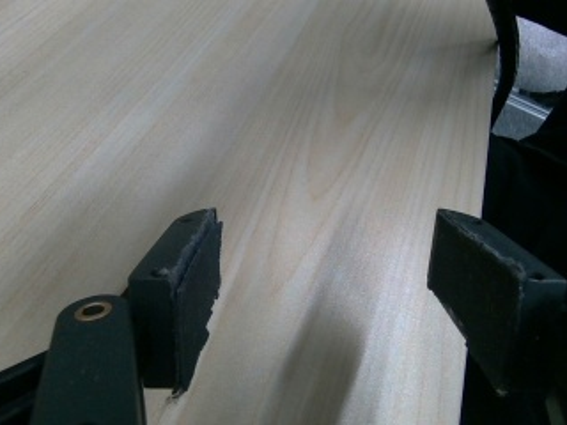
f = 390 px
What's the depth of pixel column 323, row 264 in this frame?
around 0.137 m
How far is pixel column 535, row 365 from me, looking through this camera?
around 0.069 m
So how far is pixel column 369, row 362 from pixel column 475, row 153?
around 0.114 m
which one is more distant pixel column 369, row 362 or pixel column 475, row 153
pixel column 475, row 153
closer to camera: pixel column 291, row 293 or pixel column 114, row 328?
pixel column 114, row 328
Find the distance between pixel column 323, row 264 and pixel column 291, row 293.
around 0.016 m
